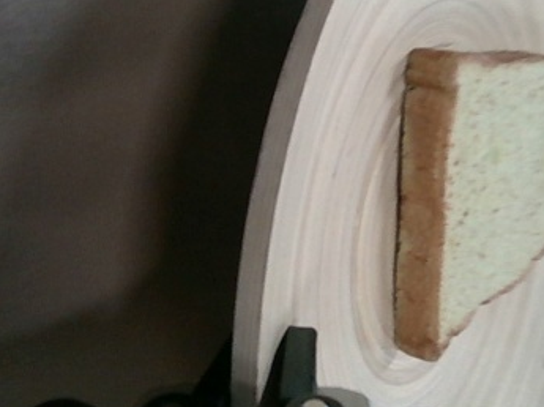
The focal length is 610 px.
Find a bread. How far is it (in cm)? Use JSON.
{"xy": [491, 120], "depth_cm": 23.3}
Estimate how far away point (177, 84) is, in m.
0.167
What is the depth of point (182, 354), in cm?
17.9
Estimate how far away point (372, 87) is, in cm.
20.0
